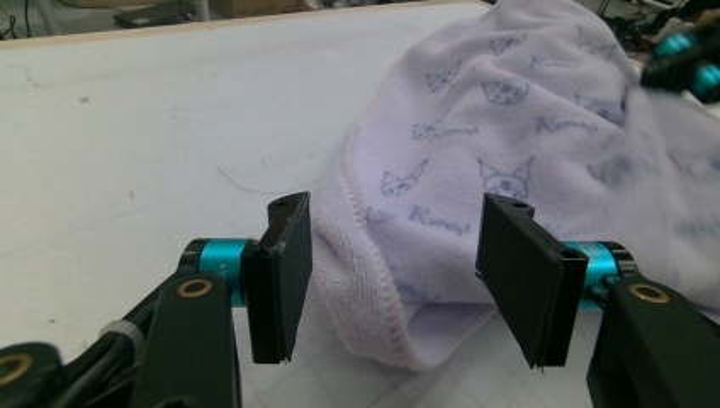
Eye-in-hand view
Report the depth value at pixel x=425, y=356.
Answer: 13.1 centimetres
Please report the distance between the lens and pixel x=31, y=174.
Answer: 17.8 centimetres
Estimate how far from the lens pixel x=172, y=153 is.
Answer: 20.3 centimetres
What depth would a depth sensor at the camera report for pixel x=680, y=48?
Answer: 19.3 centimetres
Checking: how far is pixel x=177, y=182 from my camera right now?
Answer: 18.7 centimetres
distance camera pixel x=112, y=169
Answer: 18.8 centimetres
Give me the range from the camera to pixel x=29, y=153.
Answer: 18.8 centimetres
